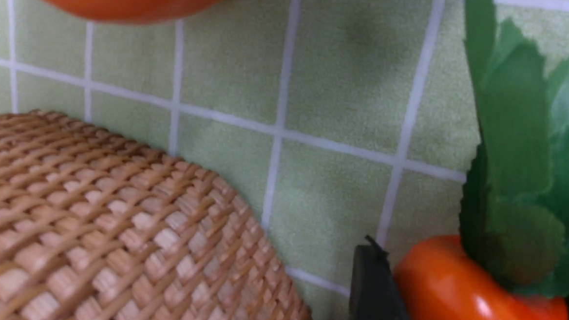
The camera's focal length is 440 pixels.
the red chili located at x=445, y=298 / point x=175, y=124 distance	10 cm
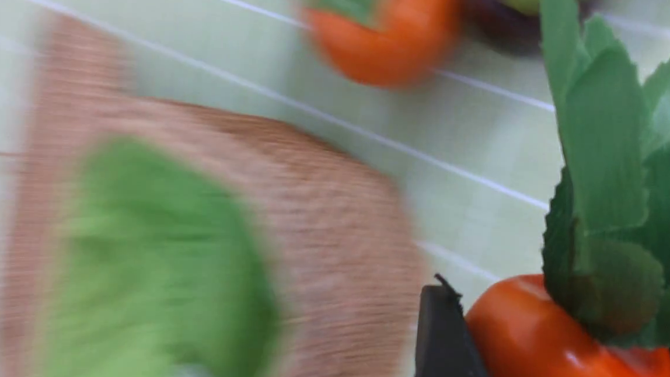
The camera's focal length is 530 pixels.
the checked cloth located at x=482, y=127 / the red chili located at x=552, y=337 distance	21 cm
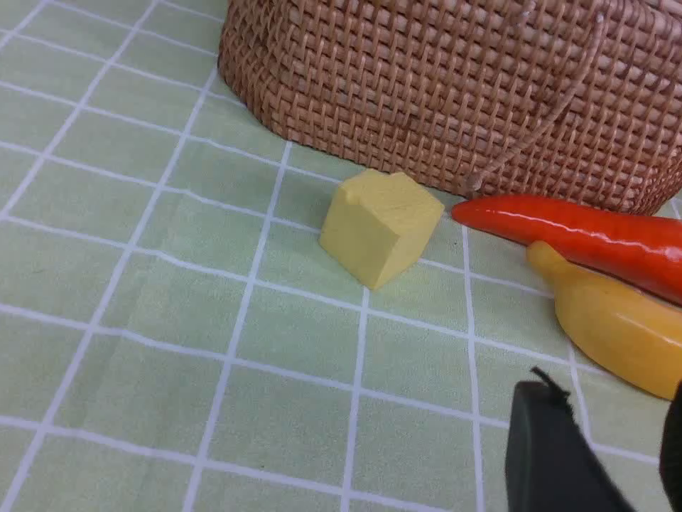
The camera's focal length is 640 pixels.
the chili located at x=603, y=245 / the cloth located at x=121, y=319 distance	21 cm
